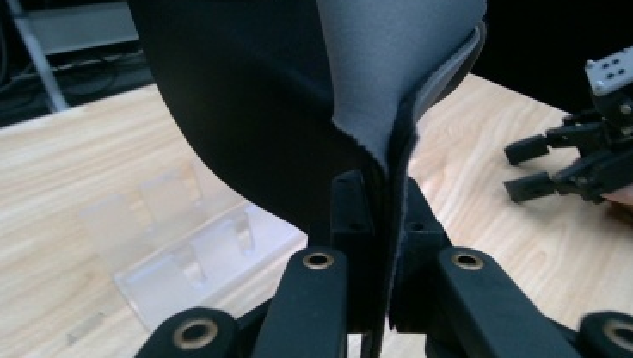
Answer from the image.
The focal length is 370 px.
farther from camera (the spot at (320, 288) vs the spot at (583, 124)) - the spot at (583, 124)
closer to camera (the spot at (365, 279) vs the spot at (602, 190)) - the spot at (365, 279)
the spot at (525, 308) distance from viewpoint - 5.9 centimetres
